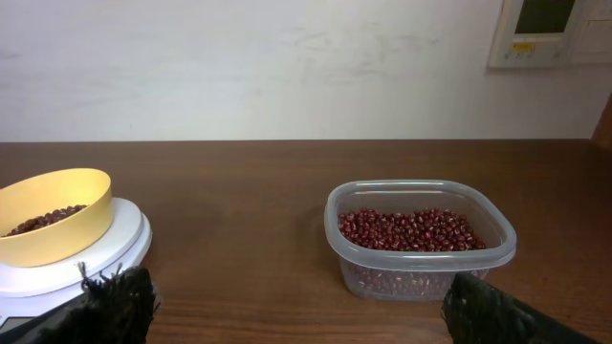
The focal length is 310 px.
| Wrist-cam up/down from the gripper's centerline toward the scale @ (39,287) | Down. |
| the bowl @ (64,187) camera range | 35.1 cm. |
| the bowl @ (64,187) lateral displacement from the gripper axis | Left by 27.4 cm. |
| lateral correction for the scale @ (39,287) | Left by 23.3 cm. |
